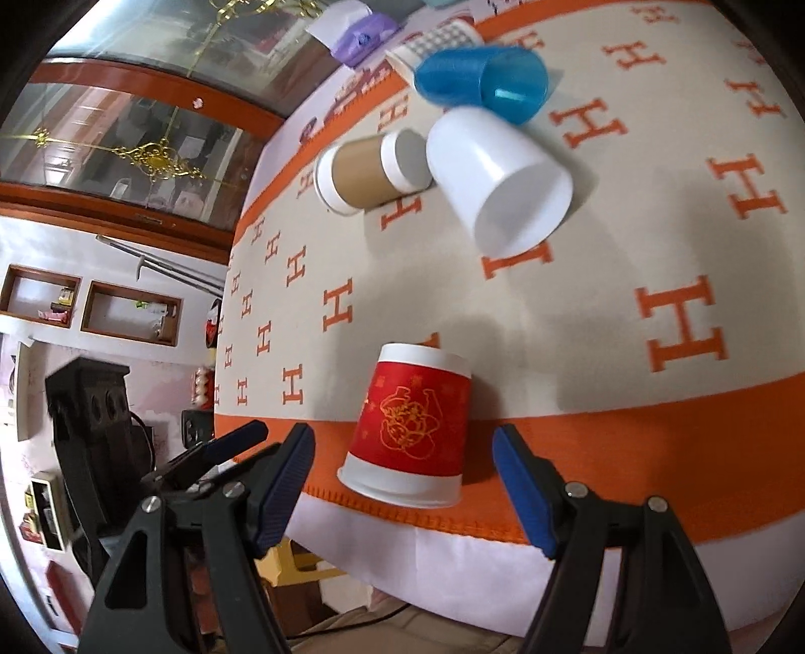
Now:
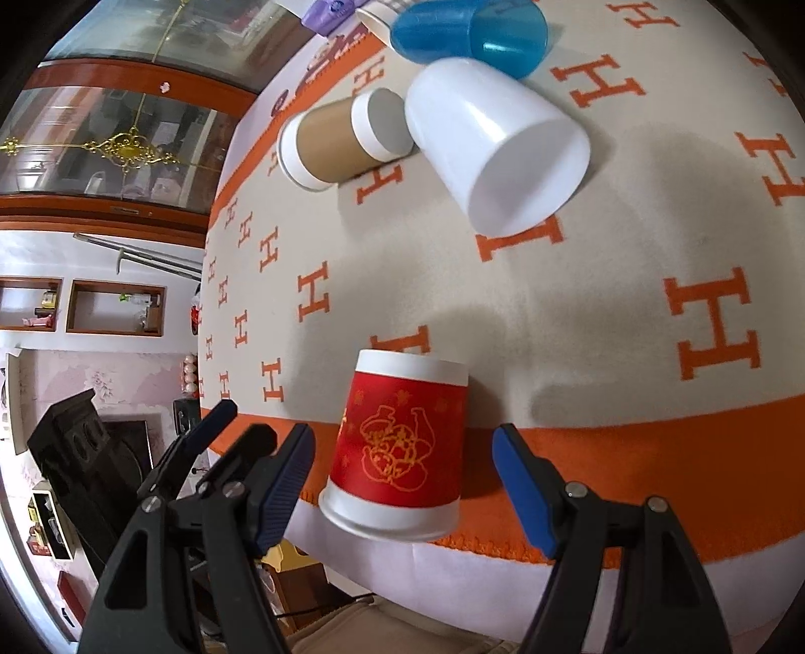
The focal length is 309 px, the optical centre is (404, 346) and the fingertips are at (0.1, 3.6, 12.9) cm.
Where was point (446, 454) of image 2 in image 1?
[451, 431]
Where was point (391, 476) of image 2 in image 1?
[404, 445]
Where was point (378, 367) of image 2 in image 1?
[397, 356]
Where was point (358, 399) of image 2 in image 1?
[379, 382]
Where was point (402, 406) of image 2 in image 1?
[416, 387]
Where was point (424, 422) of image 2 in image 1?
[434, 401]
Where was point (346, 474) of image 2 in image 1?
[365, 446]
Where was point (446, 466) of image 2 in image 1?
[450, 442]
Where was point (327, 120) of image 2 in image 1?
[359, 154]
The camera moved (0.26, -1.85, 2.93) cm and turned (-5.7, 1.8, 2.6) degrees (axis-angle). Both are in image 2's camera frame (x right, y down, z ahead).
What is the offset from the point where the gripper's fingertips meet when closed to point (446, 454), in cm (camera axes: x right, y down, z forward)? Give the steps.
Match in image 1: (451, 431)
Lens distortion: small
With the camera's turn undone = (451, 431) rotated by (5.7, -1.8, -2.6) degrees = (443, 396)
Parallax in y = 396 - 454 = -58 px
Pixels from centre = 396 - 346 = 50 px
Depth = (focal length * move down - pixels from centre * move ahead) / parallax = (309 * (-1.85) - 50 * 2.93) / (-58) = (-571.65 - 146.5) / (-58) = -718.15 / (-58) = 12.4 cm
Right of the camera ~ 1.8 cm
Down from the camera ~ 4.6 cm
From the fingertips = (right, down, depth) - fingertips = (1.8, 4.6, 12.4) - (0.1, 3.6, 12.9) = (1.7, 1.0, -0.5) cm
Between the fingers? yes
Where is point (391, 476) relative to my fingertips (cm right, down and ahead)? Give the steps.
Match in image 1: (404, 445)
Lens distortion: small
With the camera's turn undone = (404, 445) rotated by (5.7, -1.8, -2.6) degrees = (398, 412)
Parallax in y = 412 - 476 = -64 px
Pixels from centre = 412 - 346 = 66 px
Depth = (focal length * move down - pixels from centre * move ahead) / parallax = (309 * (-1.85) - 66 * 2.93) / (-64) = (-571.65 - 193.38) / (-64) = -765.03 / (-64) = 12.0 cm
Right of the camera ~ -0.5 cm
Down from the camera ~ 5.4 cm
From the fingertips = (right, down, depth) - fingertips = (-0.5, 5.4, 12.0) - (0.1, 3.6, 12.9) = (-0.6, 1.8, -0.9) cm
Between the fingers? maybe
